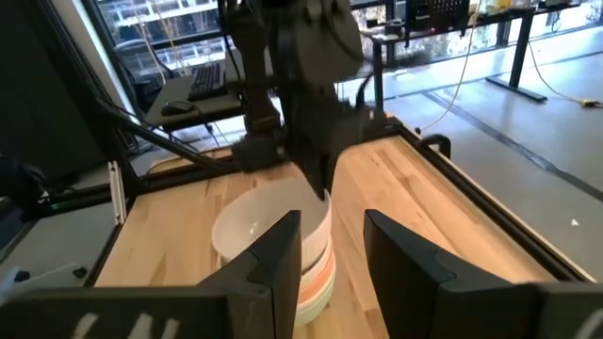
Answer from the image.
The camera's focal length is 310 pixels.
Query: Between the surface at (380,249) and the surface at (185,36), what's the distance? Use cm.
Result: Approximately 409.8 centimetres.
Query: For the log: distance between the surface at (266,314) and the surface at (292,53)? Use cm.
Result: Approximately 28.1 centimetres.
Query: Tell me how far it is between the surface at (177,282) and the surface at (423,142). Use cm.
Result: Approximately 63.6 centimetres.
